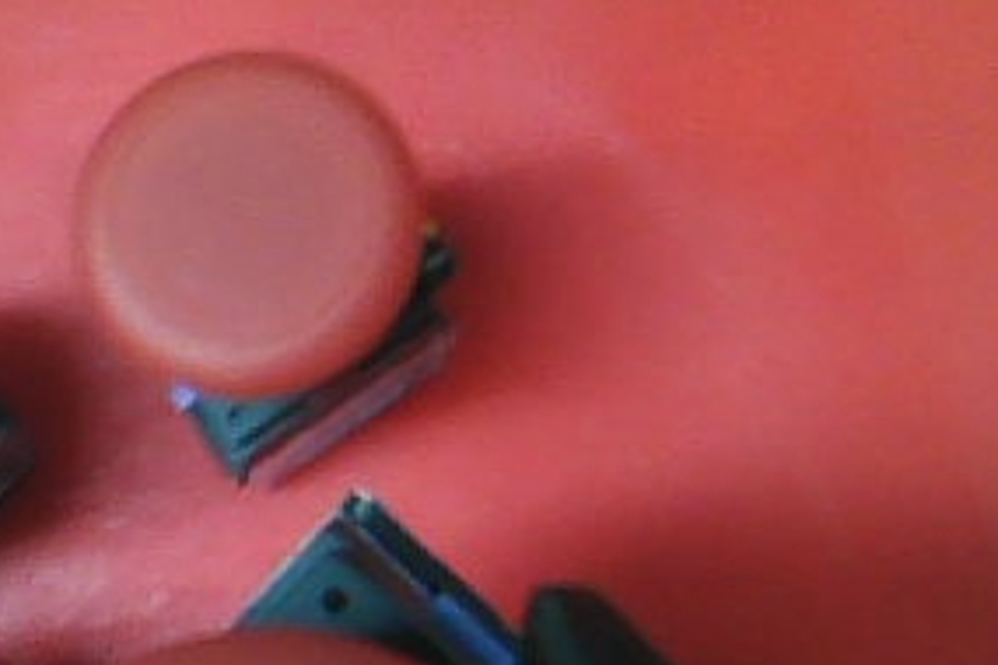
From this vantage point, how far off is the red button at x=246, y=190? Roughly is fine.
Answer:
Around 19 cm
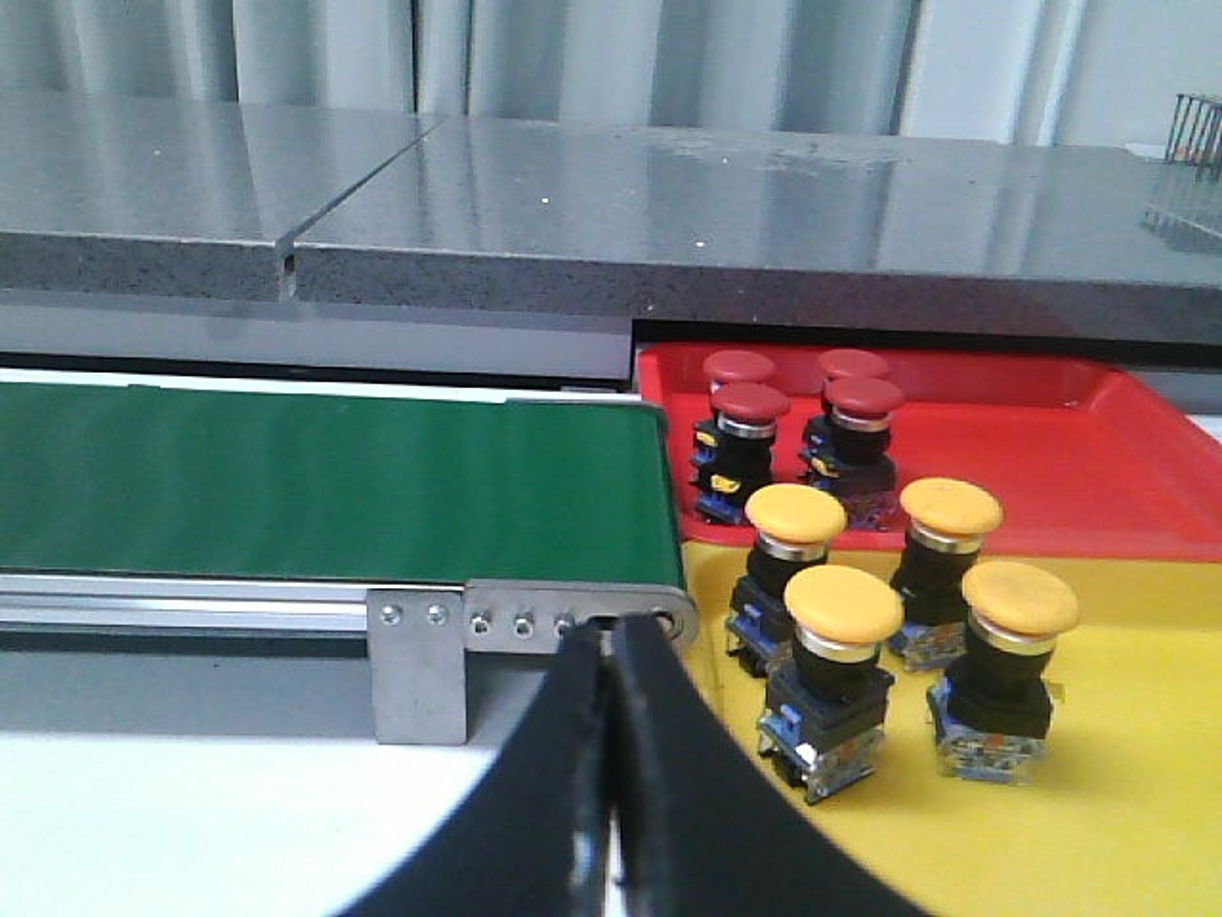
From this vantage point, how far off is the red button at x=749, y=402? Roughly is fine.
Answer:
Around 45 cm
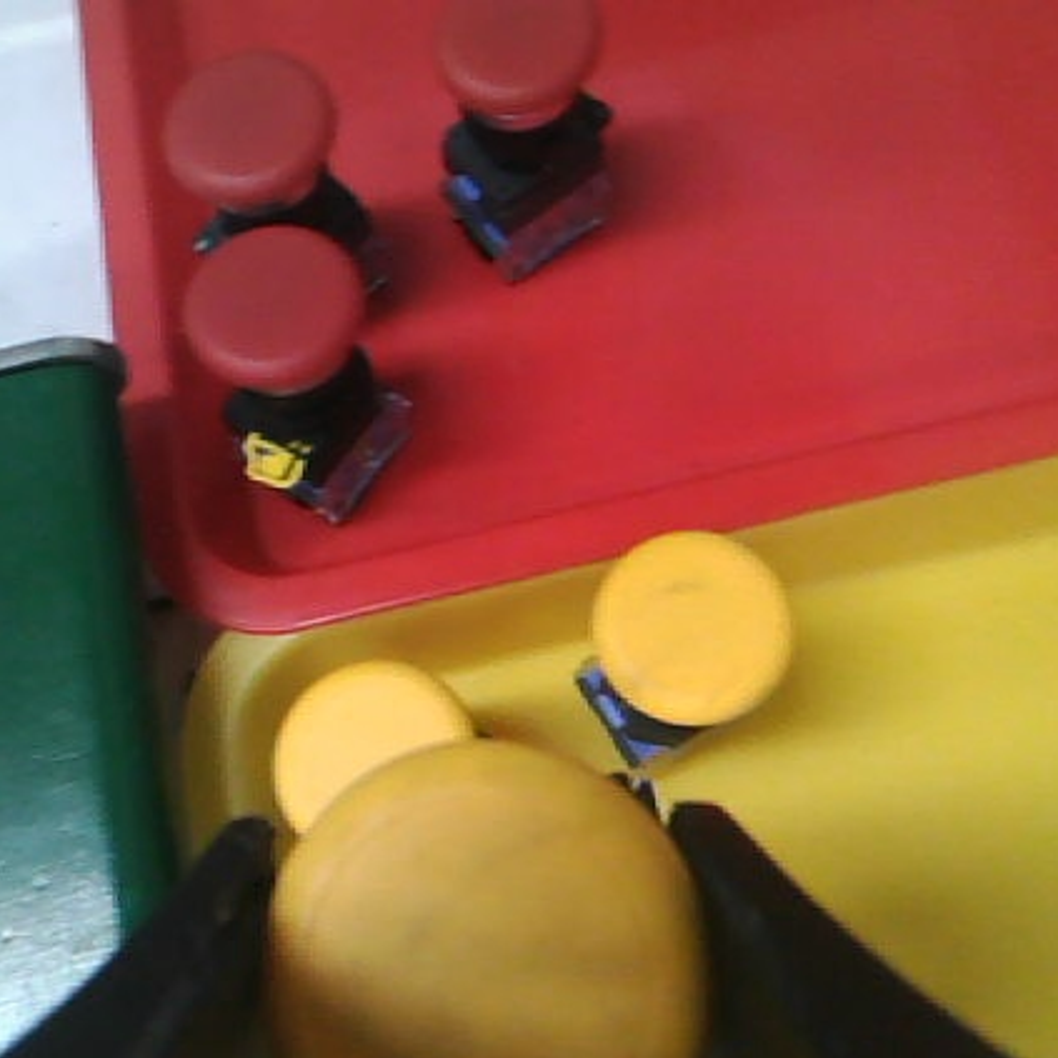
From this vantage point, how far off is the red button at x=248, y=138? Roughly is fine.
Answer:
Around 28 cm
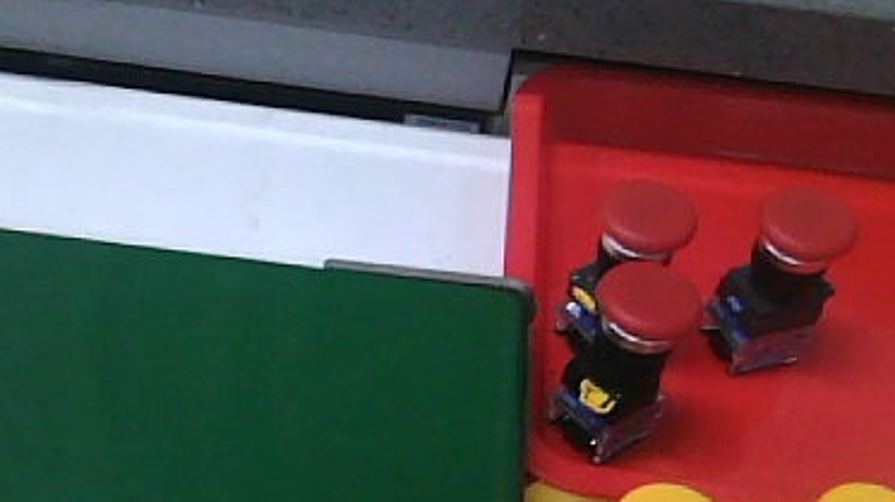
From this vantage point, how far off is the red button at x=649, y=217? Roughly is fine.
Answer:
Around 45 cm
